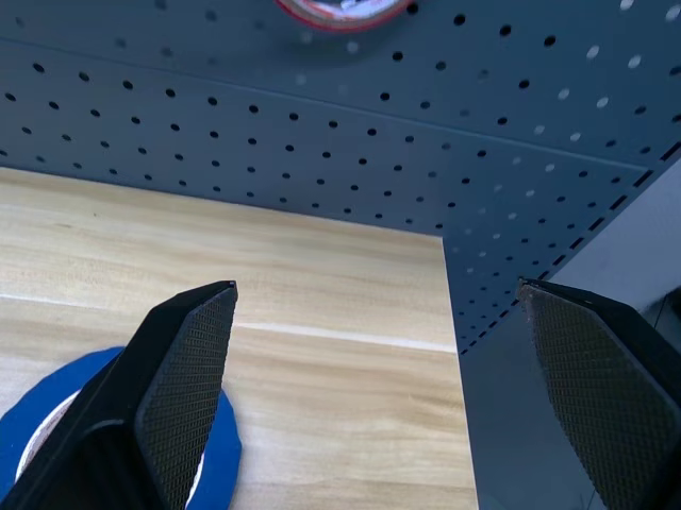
In camera coordinates, the blue tape at pixel [226, 452] has a depth of 189 mm.
In camera coordinates, the spot at pixel [53, 106] has a depth of 254 mm.
In camera coordinates, the spot at pixel [260, 77] has a depth of 227 mm.
In camera coordinates, the spot at pixel [405, 77] has a depth of 222 mm.
In camera coordinates, the spot at pixel [171, 394] has a depth of 66 mm.
In camera coordinates, the spot at pixel [38, 326] has a depth of 223 mm.
Depth-wise, of the spot at pixel [276, 473] and the spot at pixel [446, 293], the nearer is the spot at pixel [276, 473].
